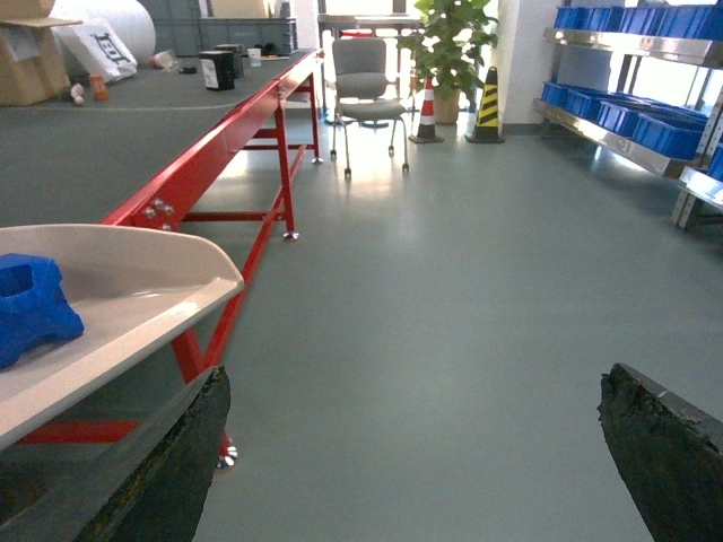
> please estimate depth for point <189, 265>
11.8 in
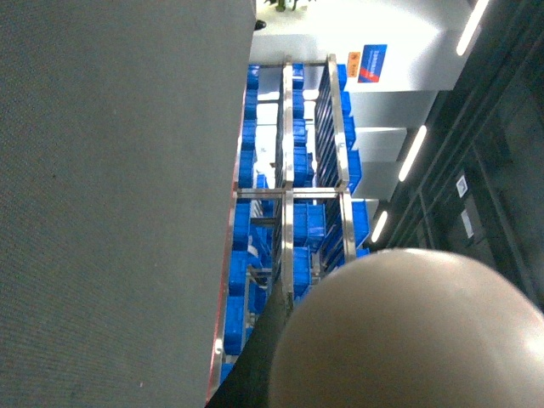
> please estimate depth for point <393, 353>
2.7 in
